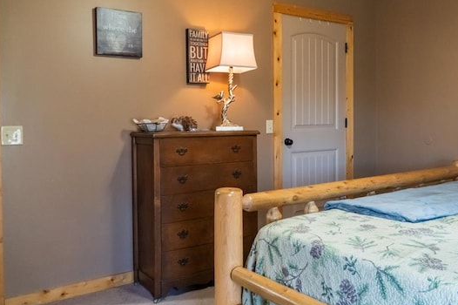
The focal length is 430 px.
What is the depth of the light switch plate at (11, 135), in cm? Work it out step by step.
Edges: (0, 135), (22, 135)
Actual size ~ 13.2 cm
Size in the image = 22 - 0 = 22 px
Distance = focal length * actual size / size in the image = 430 * 13.2 / 22 = 258.0 cm
